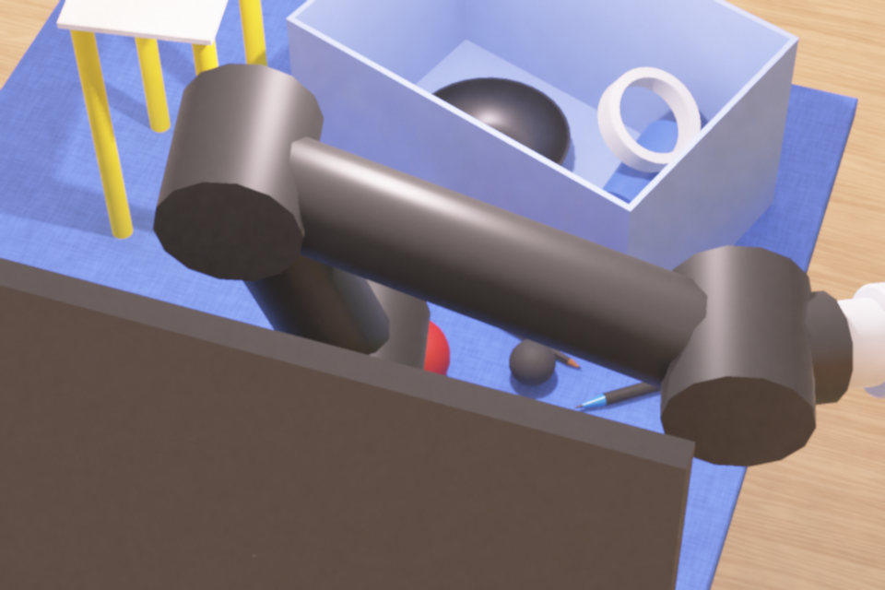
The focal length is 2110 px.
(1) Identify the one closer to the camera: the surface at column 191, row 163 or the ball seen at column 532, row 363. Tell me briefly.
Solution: The surface at column 191, row 163 is nearer the lens.
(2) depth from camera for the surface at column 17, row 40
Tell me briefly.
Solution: 11.0 feet from the camera.
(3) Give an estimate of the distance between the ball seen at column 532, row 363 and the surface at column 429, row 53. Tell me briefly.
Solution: They're about 1.4 feet apart.
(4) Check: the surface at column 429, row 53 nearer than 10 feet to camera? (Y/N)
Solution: Y
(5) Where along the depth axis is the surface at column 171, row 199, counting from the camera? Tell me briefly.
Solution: 4.9 feet or so.
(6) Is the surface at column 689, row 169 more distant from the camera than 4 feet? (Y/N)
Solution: Y
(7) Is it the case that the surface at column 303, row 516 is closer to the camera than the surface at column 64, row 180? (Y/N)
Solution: Y
